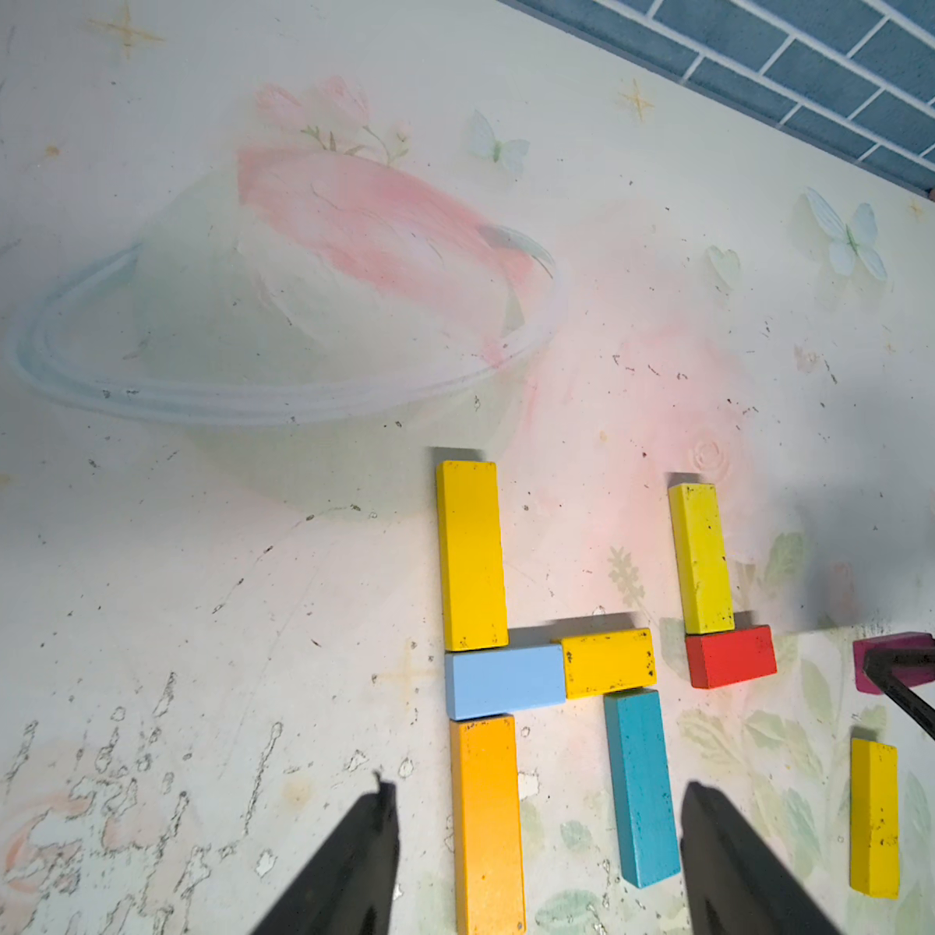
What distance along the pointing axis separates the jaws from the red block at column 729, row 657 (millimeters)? 182
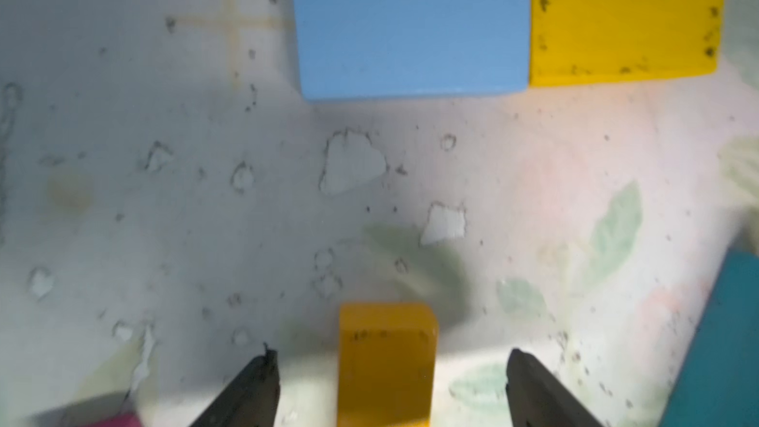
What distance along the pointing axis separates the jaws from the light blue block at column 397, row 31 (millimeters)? 23
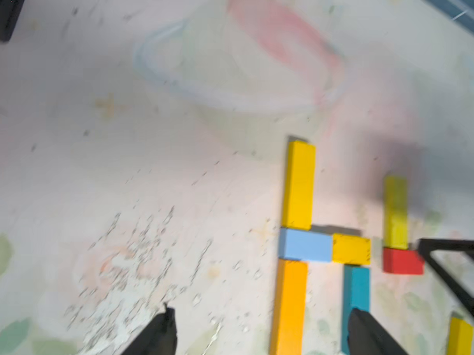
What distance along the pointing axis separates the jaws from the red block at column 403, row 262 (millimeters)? 183
